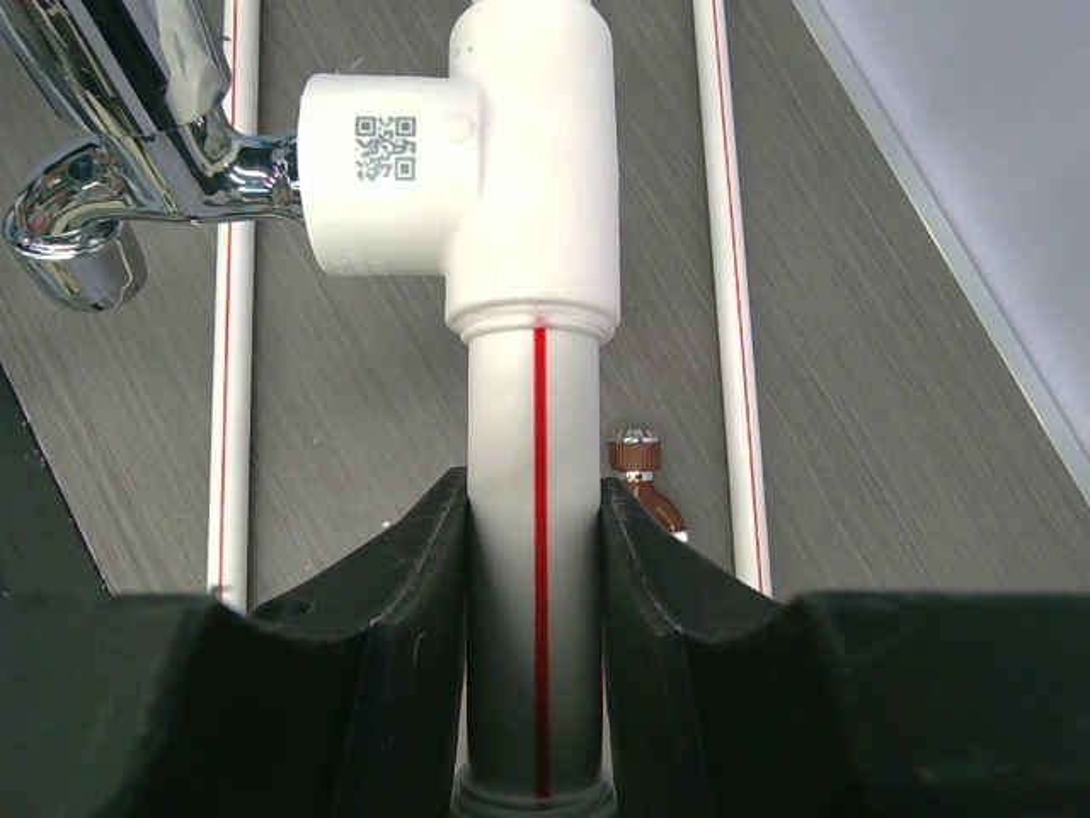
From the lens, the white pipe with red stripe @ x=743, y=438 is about 505 mm away.
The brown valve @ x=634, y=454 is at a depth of 482 mm.
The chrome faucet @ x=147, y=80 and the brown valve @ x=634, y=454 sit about 408 mm from each other.
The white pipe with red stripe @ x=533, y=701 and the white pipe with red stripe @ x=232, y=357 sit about 436 mm from each other.
